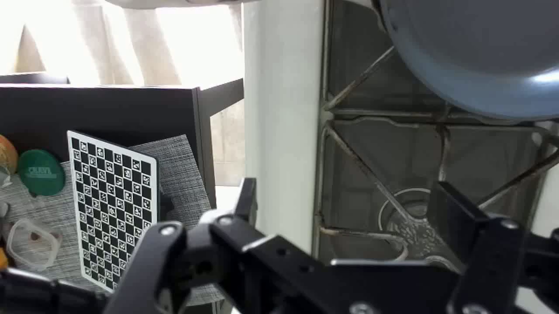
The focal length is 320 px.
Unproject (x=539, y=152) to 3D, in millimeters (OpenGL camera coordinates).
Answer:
(246, 5, -307)

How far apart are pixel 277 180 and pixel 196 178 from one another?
0.254 meters

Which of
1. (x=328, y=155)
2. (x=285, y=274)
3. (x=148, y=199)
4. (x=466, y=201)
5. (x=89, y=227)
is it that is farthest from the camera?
(x=89, y=227)

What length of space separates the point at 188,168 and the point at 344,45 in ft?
1.164

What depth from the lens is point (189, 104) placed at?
53.0cm

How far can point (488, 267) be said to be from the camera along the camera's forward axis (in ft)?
0.281

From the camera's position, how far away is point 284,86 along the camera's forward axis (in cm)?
31.3

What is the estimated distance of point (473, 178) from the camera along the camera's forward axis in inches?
12.74

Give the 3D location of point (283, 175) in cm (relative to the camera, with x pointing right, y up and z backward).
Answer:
(0.1, -1.9, -34.4)

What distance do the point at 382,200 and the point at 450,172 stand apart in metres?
0.073

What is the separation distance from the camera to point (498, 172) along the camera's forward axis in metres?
0.319

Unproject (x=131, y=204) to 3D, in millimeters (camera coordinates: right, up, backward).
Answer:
(-249, -77, -529)

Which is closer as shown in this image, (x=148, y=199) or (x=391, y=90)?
(x=391, y=90)

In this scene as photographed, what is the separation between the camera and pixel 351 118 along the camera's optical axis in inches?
12.53

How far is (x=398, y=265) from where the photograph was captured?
0.316ft

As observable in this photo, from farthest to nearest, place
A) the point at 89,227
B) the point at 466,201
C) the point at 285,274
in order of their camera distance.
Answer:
the point at 89,227
the point at 466,201
the point at 285,274

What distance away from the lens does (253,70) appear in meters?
0.311

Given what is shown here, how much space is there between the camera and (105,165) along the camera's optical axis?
0.530 m

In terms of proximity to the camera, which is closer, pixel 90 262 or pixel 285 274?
pixel 285 274

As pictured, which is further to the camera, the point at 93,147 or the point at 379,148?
the point at 93,147

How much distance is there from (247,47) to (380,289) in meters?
0.267

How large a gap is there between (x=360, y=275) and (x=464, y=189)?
289 mm

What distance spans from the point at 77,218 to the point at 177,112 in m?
0.292
